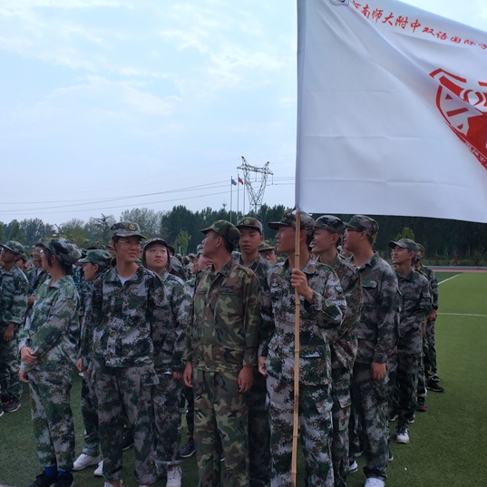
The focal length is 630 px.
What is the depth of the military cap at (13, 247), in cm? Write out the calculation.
Opposite edges: (0, 245), (23, 253)
Real size ≈ 24.2 cm
Size in the image = √((23 - 0)² + (253 - 245)²) = 24 px
Depth = focal length · real size / size in the image = 630 · 24.2 / 24 = 635.2 cm
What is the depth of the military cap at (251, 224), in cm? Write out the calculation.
Opposite edges: (236, 223), (262, 228)
Real size ≈ 16.8 cm
Size in the image = √((262 - 236)² + (228 - 223)²) = 26 px
Depth = focal length · real size / size in the image = 630 · 16.8 / 26 = 407.1 cm
